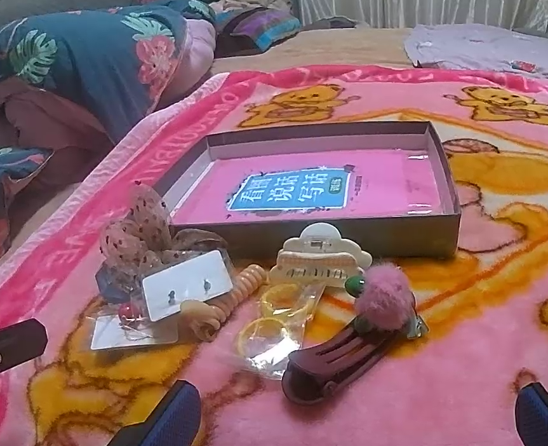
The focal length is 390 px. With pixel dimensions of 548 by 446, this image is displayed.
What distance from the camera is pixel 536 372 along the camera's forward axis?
0.183m

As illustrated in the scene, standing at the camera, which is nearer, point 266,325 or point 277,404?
point 277,404

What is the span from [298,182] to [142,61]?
465 millimetres

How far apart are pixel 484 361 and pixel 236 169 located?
380mm

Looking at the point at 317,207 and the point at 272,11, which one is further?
the point at 272,11

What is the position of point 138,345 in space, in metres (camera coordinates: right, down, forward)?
(-0.102, 0.084, 0.262)

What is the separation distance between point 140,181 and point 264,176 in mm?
204

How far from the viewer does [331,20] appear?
245.1 centimetres

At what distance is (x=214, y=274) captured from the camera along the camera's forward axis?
0.279m

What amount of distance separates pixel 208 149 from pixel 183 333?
0.325m

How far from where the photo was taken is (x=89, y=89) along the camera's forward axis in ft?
1.940

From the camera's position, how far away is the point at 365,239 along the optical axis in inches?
11.80

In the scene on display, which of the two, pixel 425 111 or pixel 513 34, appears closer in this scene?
pixel 425 111

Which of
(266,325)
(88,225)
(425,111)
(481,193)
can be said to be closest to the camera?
(266,325)

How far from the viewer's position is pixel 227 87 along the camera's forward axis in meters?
0.805

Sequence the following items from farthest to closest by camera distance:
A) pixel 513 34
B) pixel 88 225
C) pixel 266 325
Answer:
1. pixel 513 34
2. pixel 88 225
3. pixel 266 325

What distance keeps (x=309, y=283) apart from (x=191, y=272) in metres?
0.087

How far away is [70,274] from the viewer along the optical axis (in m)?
0.381

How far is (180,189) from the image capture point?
1.540 feet

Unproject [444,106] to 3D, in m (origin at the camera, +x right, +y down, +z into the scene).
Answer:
(0.279, -0.208, 0.601)

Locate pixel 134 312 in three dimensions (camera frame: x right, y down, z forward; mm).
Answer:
(-108, 63, 279)

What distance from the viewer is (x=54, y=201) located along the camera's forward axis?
623 millimetres

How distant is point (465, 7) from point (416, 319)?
289.6 cm
